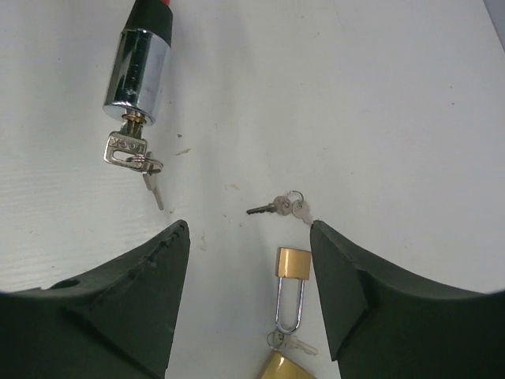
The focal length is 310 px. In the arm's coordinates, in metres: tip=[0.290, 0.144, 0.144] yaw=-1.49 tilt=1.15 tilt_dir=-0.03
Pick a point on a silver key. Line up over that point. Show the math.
Silver key: pixel (281, 205)
Where the gripper would land: (217, 248)
Error right in the picture ~ 0.059 m
Error up in the picture ~ 0.040 m
Picture right, in the arm's axes = (cos(yaw), sin(yaw)) = (cos(-1.49), sin(-1.49)) = (0.081, -0.997)
Picture up, in the arm's axes = (-sin(yaw), cos(yaw)) = (0.997, 0.081)
Move = error right * picture right + error up * picture up = 0.059 * (0.081, -0.997) + 0.040 * (0.997, 0.081) = (0.045, -0.056) m
Goal = tip + move = (0.290, 0.144) + (0.045, -0.056) = (0.335, 0.088) m
Distance to move = sqrt(0.045**2 + (-0.056)**2) = 0.072 m
Lined up before moving (within 0.02 m)? 0.072 >= 0.02, so no
